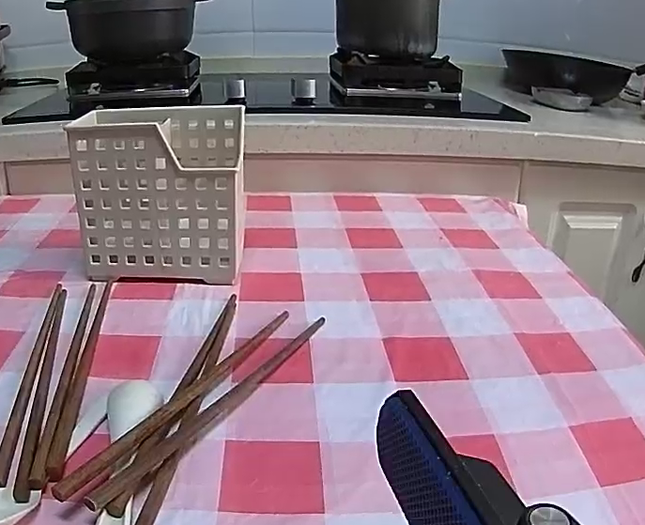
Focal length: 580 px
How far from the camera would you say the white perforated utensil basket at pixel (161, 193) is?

47.1 centimeters

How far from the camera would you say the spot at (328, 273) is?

54.4 centimeters

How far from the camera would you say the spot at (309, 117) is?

76.7 centimeters

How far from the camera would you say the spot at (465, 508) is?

8.6 centimeters

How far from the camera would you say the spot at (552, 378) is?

40.2 centimeters

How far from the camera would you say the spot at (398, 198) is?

76.1 centimeters

